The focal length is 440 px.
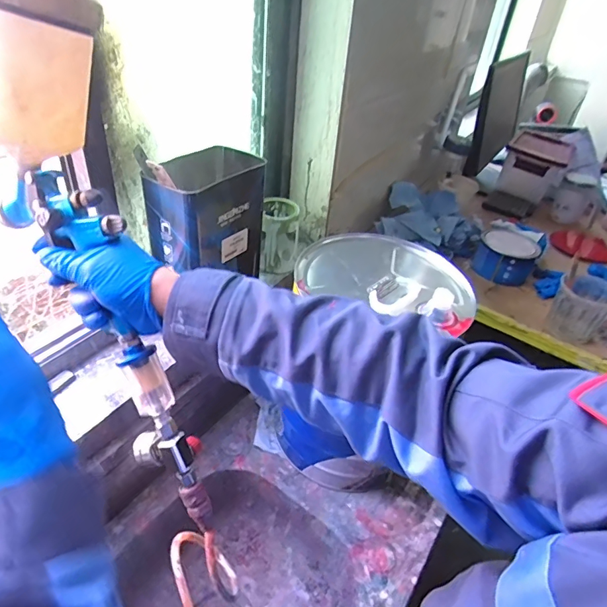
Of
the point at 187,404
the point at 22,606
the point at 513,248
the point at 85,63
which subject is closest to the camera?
the point at 22,606

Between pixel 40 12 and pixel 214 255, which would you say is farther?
pixel 214 255

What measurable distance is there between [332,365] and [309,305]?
0.167 feet

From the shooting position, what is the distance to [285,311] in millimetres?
349

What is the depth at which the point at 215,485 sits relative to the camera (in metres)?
0.796

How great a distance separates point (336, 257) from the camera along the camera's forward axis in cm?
67.3

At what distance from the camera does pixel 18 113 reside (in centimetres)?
32.1

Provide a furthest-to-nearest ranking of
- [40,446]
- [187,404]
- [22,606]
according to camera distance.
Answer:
[187,404]
[40,446]
[22,606]

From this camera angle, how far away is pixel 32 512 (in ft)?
0.806

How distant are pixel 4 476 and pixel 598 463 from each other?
12.74 inches

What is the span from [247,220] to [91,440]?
1.234 feet

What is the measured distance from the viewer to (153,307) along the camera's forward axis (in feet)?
1.203

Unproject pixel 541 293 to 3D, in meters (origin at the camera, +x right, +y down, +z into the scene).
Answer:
(0.555, -0.024, 1.049)

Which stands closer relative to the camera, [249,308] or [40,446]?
[40,446]

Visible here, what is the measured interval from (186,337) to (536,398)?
25.5 centimetres

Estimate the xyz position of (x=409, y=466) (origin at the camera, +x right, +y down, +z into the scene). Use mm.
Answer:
(74, 114, 316)

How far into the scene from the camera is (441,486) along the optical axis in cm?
30.6

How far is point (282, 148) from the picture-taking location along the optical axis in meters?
0.881

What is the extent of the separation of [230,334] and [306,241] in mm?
628

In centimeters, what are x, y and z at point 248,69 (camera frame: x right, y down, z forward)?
(-10.0, -42.4, 77.6)

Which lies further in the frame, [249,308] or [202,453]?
[202,453]

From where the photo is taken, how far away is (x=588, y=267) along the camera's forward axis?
1.152 metres

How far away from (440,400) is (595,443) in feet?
0.291
